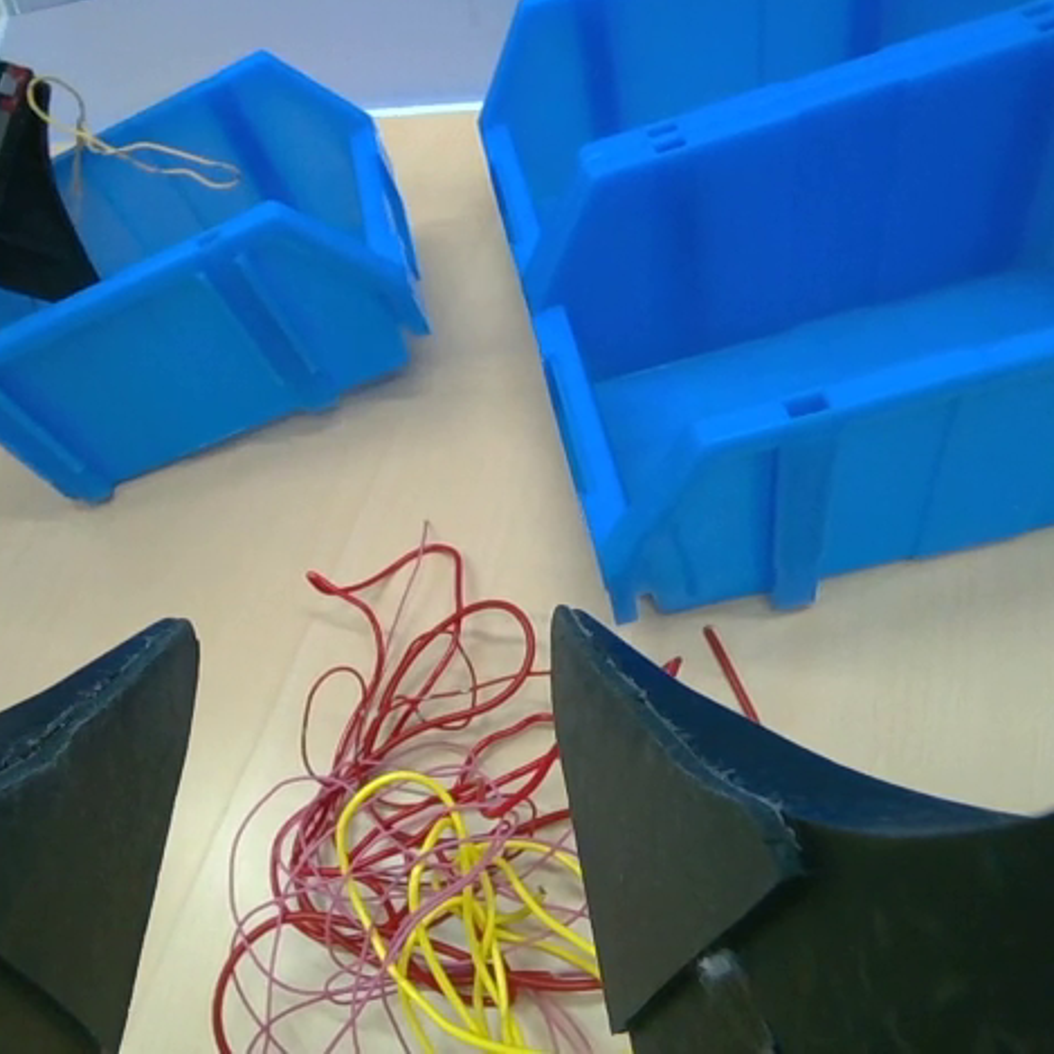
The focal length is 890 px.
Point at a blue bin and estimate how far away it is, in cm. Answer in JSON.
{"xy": [255, 300], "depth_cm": 39.5}
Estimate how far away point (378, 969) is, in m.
0.300
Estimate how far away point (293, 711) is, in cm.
37.2
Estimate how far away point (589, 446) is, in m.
0.336
